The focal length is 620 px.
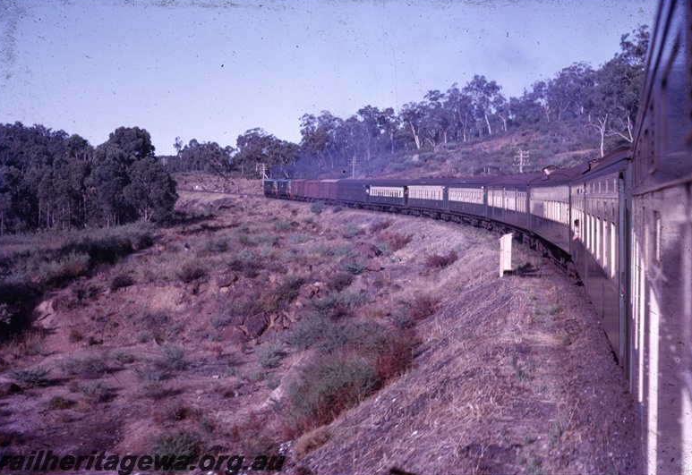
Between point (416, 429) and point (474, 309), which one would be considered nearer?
point (416, 429)

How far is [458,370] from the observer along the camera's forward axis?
901cm

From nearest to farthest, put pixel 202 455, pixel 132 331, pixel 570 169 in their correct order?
pixel 202 455, pixel 570 169, pixel 132 331

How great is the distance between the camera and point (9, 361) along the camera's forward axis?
17.9 metres

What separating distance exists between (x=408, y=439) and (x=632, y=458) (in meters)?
2.67

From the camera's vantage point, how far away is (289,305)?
72.2ft

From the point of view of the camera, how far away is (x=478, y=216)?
30.4 meters

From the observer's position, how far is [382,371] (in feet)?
36.3

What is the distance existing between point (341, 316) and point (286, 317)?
2.98 m

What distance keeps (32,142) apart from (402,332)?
127 ft

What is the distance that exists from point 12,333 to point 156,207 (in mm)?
24581

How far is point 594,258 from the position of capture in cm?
803

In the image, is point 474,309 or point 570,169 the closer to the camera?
point 474,309

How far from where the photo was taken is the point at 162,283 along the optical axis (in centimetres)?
2548

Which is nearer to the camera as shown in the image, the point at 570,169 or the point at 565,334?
the point at 565,334

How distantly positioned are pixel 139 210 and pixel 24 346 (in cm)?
2656

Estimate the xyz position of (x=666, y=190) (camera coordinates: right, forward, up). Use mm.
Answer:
(1864, 3620, 276)

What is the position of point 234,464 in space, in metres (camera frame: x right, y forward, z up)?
(-1.56, 8.66, -3.16)

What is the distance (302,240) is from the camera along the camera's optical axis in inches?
1434

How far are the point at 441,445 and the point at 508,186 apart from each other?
65.4 ft

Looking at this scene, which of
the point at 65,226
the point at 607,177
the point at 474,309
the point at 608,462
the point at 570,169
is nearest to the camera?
the point at 608,462

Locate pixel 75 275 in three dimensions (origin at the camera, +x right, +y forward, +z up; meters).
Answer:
(-11.55, 26.63, -1.61)

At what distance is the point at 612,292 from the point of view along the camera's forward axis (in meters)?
6.34
